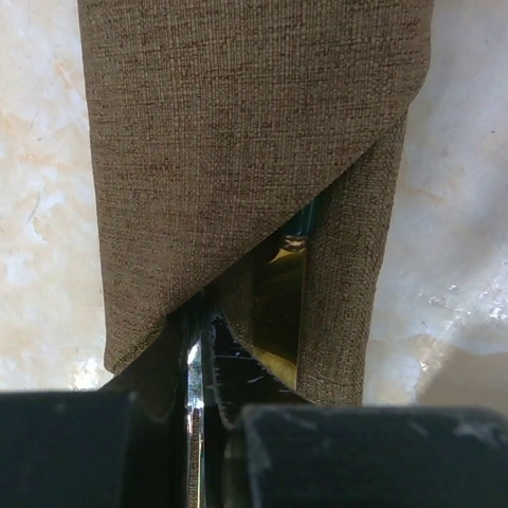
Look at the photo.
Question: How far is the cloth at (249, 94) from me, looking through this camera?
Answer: Approx. 11.2 cm

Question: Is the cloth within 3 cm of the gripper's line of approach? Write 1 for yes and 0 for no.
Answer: 0

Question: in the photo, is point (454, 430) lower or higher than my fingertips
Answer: Lower

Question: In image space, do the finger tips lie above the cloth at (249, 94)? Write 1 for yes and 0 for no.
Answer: 0

